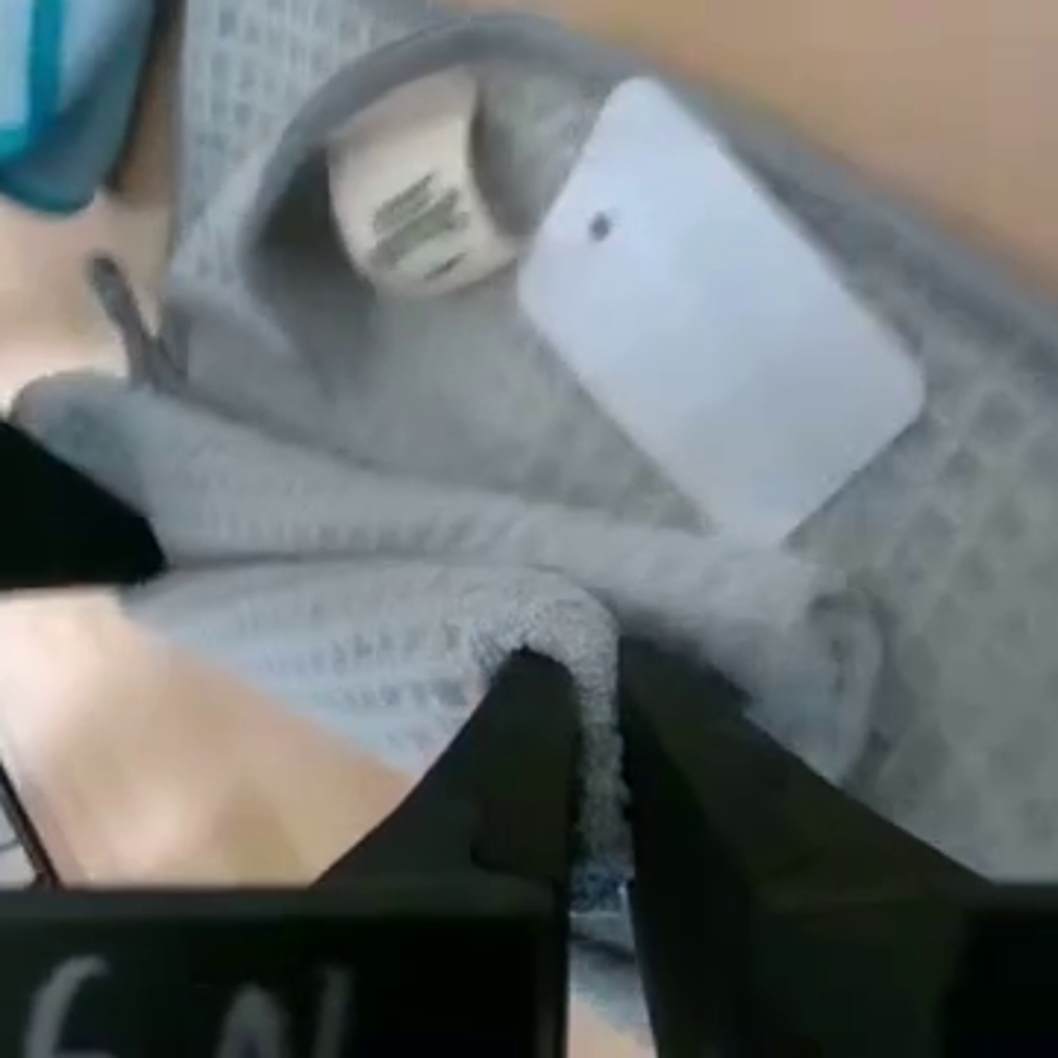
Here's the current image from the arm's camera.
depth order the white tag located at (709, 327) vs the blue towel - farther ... the blue towel
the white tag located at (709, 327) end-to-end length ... 5.4 cm
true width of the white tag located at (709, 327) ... 3.5 cm
